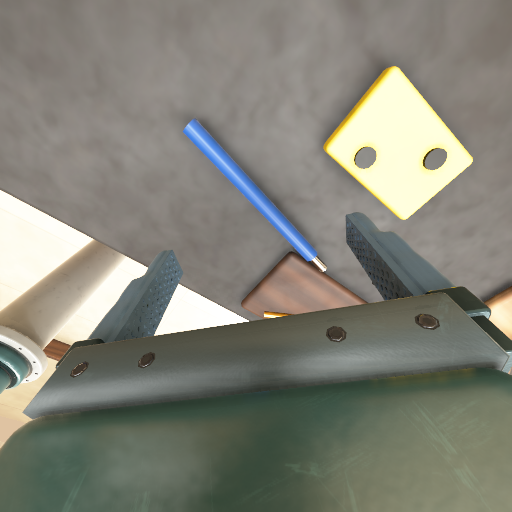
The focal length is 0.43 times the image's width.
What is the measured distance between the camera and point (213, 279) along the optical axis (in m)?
0.369

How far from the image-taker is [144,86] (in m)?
0.239

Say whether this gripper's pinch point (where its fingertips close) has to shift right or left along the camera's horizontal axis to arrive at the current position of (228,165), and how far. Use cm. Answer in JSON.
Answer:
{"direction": "left", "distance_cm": 3.2}

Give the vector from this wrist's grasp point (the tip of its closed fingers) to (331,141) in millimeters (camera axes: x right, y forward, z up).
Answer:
(78, 93, 114)

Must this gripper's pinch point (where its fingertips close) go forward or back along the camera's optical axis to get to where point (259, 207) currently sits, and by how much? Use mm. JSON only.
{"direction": "forward", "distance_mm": 133}

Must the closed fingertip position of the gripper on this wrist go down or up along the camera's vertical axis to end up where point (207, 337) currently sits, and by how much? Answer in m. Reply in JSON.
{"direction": "down", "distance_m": 0.029}

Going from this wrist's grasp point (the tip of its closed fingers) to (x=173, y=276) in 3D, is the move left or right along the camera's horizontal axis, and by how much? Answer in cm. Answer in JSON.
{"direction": "left", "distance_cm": 5.4}

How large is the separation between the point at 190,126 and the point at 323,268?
24.2cm

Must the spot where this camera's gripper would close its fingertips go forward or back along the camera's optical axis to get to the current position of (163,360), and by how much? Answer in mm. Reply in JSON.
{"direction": "back", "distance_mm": 90}

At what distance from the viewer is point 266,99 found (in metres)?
0.244

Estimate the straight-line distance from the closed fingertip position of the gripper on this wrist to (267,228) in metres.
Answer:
0.172

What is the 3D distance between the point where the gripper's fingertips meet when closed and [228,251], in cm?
19.3

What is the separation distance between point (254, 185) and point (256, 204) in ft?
0.073

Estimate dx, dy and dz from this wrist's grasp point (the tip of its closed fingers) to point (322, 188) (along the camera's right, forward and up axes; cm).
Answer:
(8.1, 13.9, 7.7)

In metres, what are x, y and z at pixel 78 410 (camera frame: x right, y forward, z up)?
(-0.043, 0.057, -0.038)

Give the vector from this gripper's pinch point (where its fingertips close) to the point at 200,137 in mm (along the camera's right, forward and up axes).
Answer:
(-60, 93, 118)

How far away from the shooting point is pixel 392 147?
24.6cm

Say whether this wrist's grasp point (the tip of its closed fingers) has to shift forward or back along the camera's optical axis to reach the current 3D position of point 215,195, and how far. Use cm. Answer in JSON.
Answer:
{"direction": "forward", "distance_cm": 14.5}

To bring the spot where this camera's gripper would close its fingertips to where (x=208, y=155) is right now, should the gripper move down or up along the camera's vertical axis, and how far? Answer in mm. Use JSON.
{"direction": "up", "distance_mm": 103}
